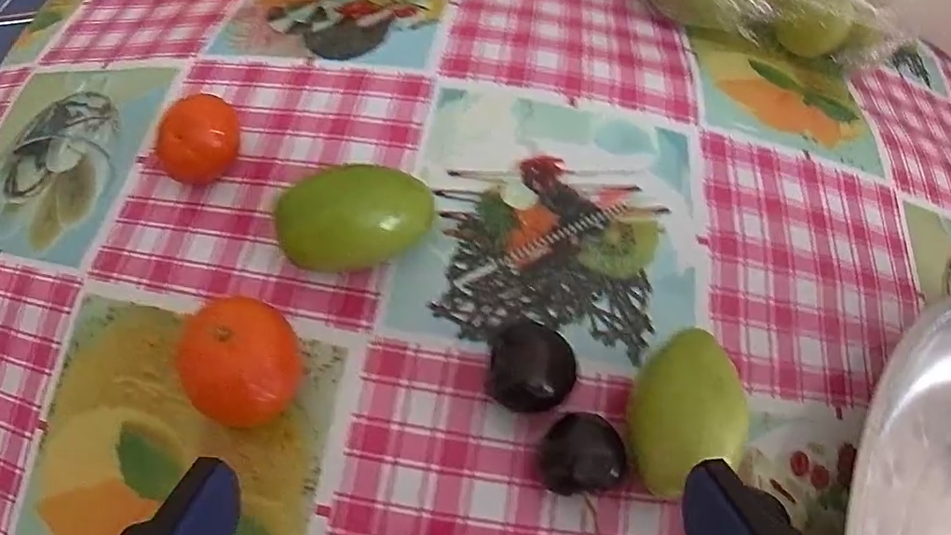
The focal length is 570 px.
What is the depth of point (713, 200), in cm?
22.8
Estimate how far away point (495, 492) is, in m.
0.177
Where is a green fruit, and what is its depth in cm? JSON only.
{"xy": [344, 218], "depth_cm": 18.2}
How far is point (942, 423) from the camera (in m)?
0.187
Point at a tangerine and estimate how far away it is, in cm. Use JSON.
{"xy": [239, 370], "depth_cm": 15.8}
